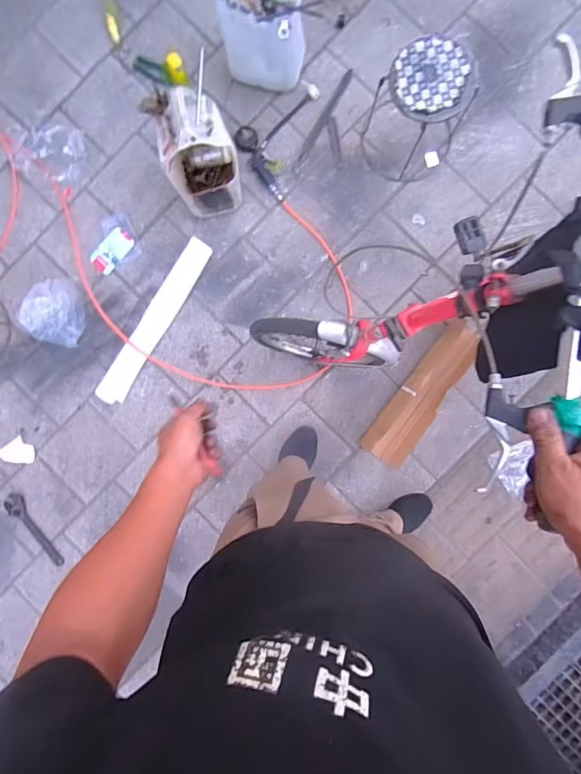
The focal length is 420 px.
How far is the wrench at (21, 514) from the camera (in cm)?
142.0
